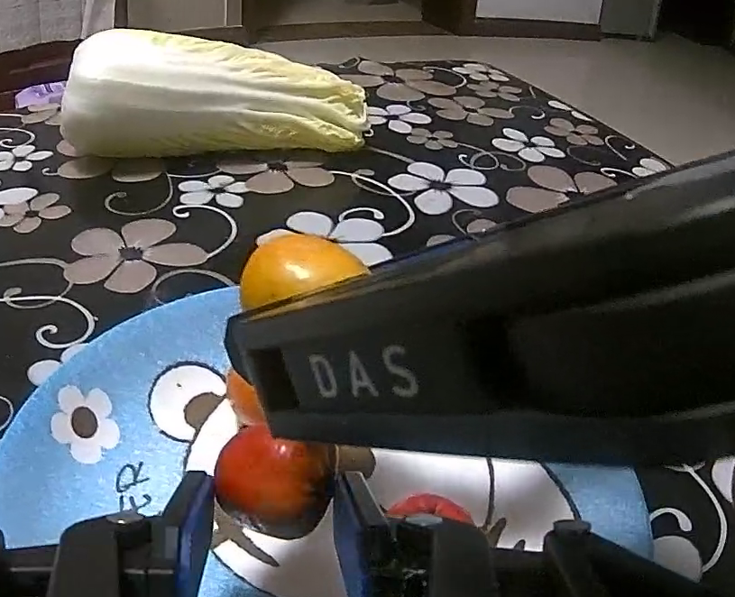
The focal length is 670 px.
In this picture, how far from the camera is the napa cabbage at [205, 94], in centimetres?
Approximately 40.4 cm.
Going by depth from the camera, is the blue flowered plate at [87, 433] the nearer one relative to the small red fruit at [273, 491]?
no
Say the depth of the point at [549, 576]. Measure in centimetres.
Depth: 8.9 cm.
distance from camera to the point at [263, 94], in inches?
Approximately 16.6 in.
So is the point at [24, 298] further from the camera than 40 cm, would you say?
no
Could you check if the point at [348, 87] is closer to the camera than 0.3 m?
no
